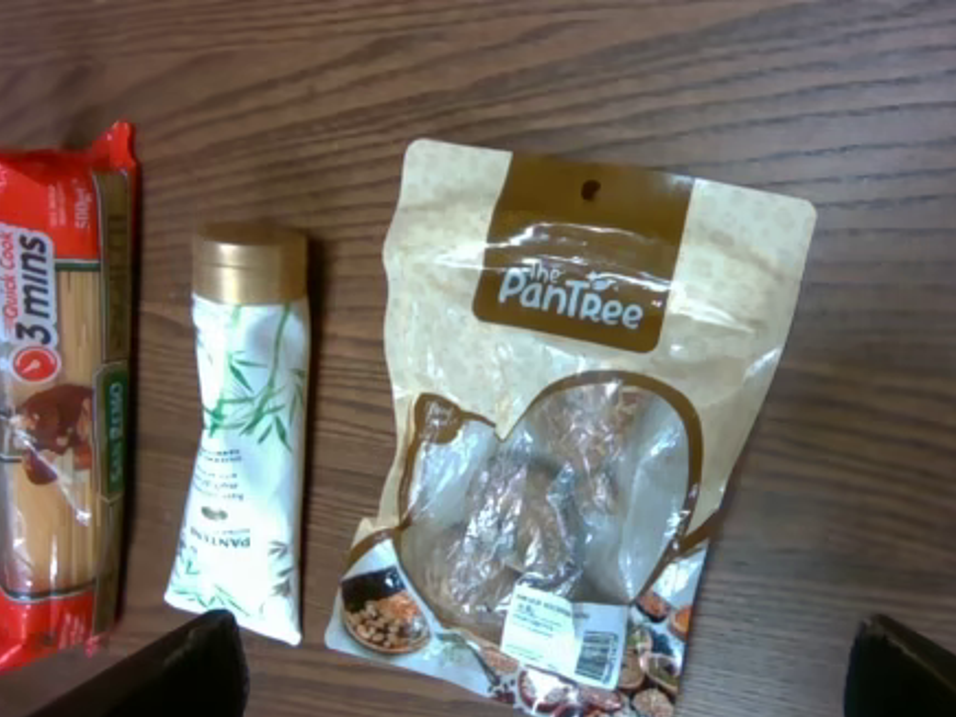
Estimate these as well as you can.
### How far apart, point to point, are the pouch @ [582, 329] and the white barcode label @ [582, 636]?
12.3 cm

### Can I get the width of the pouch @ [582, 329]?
14.0 cm

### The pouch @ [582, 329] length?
22.5 cm

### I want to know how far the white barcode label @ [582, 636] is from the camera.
28.4 cm

